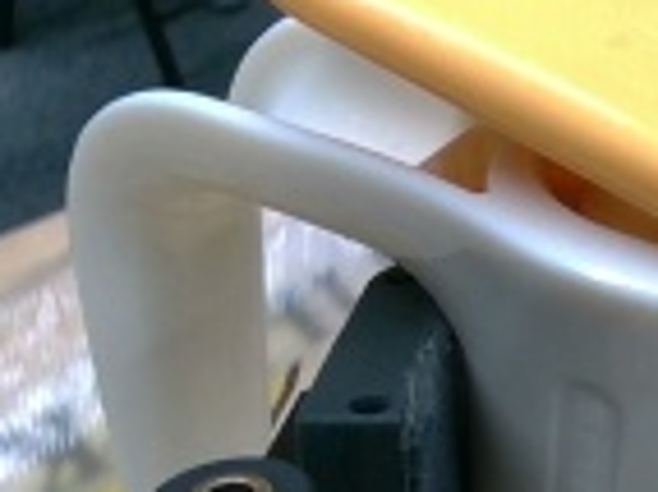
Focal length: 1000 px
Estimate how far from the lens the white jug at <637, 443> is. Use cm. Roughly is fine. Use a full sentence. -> From where the picture was taken, the white jug at <637, 443> is about 8 cm away.
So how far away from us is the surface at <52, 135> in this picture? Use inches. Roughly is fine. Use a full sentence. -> In camera coordinates, the surface at <52, 135> has a depth of 60 in.
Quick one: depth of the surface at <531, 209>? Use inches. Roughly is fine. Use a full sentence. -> The surface at <531, 209> lies at roughly 3 in from the camera.
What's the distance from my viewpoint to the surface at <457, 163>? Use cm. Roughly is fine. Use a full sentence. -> The surface at <457, 163> sits 8 cm from the camera.
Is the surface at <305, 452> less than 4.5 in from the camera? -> yes
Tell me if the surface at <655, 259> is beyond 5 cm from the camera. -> yes
